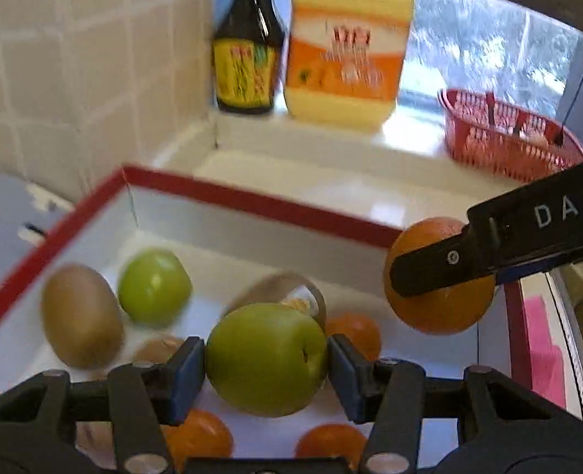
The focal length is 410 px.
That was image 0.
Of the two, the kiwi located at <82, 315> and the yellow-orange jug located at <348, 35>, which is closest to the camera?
kiwi
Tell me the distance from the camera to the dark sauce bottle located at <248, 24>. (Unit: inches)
17.3
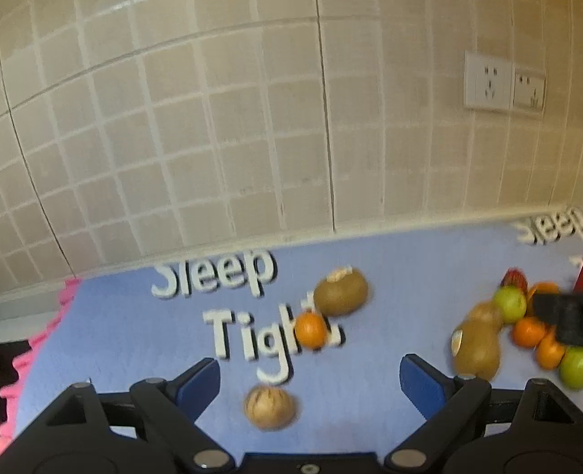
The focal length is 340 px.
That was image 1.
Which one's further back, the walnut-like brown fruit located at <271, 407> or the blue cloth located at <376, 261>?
blue cloth
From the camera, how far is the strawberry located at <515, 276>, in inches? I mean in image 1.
14.5
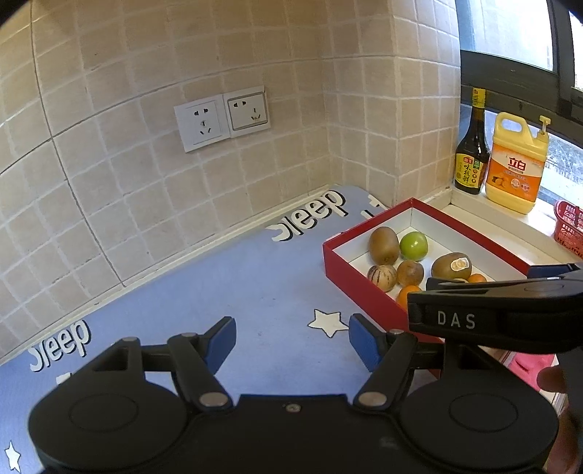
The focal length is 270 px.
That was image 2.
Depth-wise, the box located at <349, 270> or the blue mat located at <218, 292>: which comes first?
box
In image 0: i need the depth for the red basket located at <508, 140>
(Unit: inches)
16.9
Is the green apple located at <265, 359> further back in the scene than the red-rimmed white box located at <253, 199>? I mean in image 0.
no
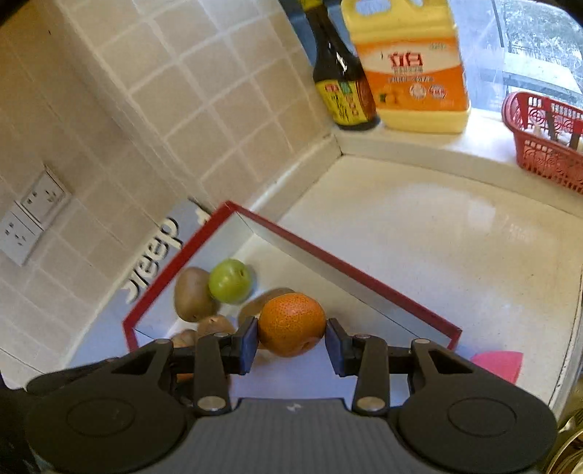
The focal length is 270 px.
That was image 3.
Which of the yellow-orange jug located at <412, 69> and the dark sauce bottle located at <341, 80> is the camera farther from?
dark sauce bottle
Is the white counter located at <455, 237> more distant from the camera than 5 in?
yes
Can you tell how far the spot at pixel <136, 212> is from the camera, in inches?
17.9
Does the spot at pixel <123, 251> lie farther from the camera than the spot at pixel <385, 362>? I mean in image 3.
yes
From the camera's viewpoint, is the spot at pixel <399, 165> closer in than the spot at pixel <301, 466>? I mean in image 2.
no
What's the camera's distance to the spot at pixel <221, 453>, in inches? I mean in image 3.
1.6
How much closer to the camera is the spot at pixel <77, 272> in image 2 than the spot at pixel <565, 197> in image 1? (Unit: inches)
5.5
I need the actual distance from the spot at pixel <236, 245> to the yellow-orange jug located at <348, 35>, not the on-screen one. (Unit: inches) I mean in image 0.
11.0
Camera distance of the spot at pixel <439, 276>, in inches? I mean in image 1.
16.7
